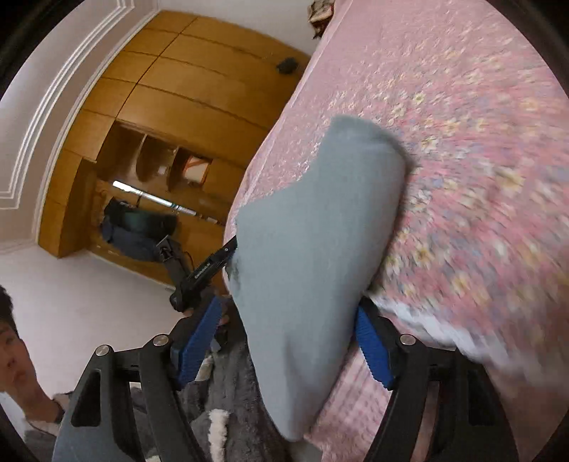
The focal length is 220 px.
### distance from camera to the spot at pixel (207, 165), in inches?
That's 84.0 inches.

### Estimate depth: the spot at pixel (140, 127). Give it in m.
Close to 1.626 metres.

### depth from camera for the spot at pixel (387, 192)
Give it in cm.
It's 13.7 centimetres away.

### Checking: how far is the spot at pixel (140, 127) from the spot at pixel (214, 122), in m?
It's about 0.794 metres.

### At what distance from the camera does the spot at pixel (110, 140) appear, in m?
Approximately 1.693 metres.

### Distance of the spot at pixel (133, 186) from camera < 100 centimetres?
No

